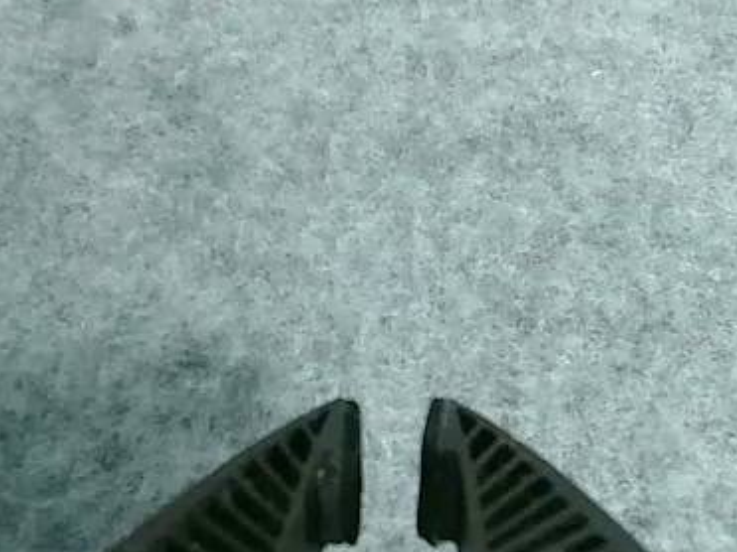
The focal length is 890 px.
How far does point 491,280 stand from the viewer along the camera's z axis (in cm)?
18.0

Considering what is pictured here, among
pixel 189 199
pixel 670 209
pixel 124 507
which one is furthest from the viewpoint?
pixel 670 209

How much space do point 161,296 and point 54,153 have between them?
35 mm

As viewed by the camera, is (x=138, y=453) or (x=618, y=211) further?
(x=618, y=211)

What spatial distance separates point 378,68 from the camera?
0.640 ft

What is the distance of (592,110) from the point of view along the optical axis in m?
0.202

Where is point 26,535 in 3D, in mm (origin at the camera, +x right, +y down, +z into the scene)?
(-55, 41, 148)

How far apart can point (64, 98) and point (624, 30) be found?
128 mm

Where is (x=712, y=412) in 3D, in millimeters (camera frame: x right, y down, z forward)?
(69, 27, 178)

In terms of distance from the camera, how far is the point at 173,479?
6.11 inches

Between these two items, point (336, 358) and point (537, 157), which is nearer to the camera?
point (336, 358)

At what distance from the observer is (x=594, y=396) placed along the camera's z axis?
0.573ft

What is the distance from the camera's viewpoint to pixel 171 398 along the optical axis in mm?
160

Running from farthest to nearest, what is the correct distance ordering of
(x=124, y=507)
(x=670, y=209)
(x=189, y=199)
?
(x=670, y=209) > (x=189, y=199) > (x=124, y=507)

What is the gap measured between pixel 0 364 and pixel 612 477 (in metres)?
0.112

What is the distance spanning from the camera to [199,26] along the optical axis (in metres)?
0.190

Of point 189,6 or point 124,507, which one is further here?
point 189,6

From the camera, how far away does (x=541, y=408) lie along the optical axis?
6.77 inches

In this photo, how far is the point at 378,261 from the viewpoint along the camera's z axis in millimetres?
178

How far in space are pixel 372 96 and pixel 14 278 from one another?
0.262 feet

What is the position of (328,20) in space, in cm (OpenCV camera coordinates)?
(-0.9, -5.6, 19.7)

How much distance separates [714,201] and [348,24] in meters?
0.091

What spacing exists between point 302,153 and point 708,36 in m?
0.109
